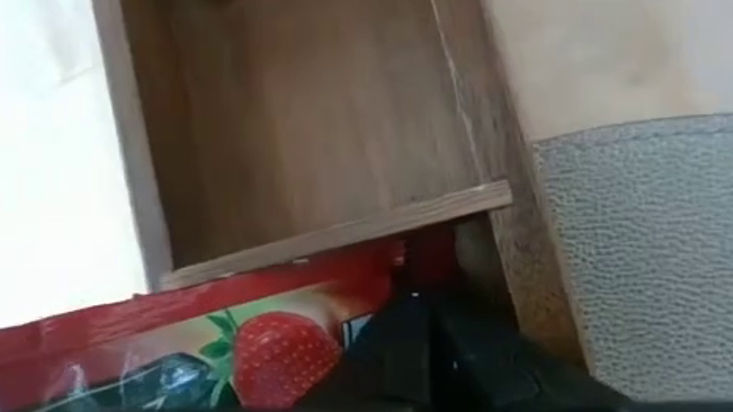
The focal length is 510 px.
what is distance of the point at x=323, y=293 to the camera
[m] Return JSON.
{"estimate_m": 0.101}

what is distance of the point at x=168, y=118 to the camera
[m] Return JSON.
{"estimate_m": 0.127}

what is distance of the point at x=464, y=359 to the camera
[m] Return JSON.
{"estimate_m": 0.072}

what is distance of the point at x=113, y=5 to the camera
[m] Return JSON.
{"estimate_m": 0.121}

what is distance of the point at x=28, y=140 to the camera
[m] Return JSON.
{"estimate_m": 0.156}

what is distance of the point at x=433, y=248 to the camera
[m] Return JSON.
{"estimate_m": 0.107}

